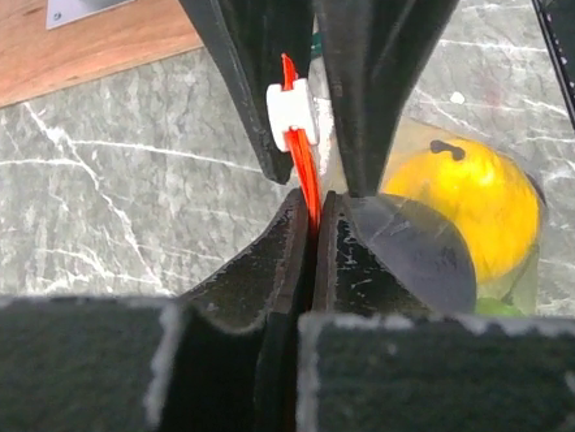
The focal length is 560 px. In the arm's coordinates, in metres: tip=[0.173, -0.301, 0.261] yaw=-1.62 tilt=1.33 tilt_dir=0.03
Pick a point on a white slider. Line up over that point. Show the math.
White slider: at (290, 113)
Where the gripper would land: (446, 321)
Offset right in the picture ≈ -0.005 m
Offset up in the picture ≈ 0.022 m
Picture right, in the arm's axes = (cos(yaw), sin(yaw)) = (cos(-1.62), sin(-1.62)) = (-0.049, -0.999)
Picture up, in the arm's axes = (-sin(yaw), cos(yaw)) = (0.999, -0.049)
Move = offset right × picture right + offset up × picture up = -0.005 × (-0.049, -0.999) + 0.022 × (0.999, -0.049) = (0.022, 0.004) m
Target = tip + move = (0.173, -0.301) + (0.022, 0.004) = (0.195, -0.297) m
Distance to move = √(0.022² + 0.004²) = 0.022 m
Lined up before the move (within 0.02 m)? 0.022 ≥ 0.02, so no
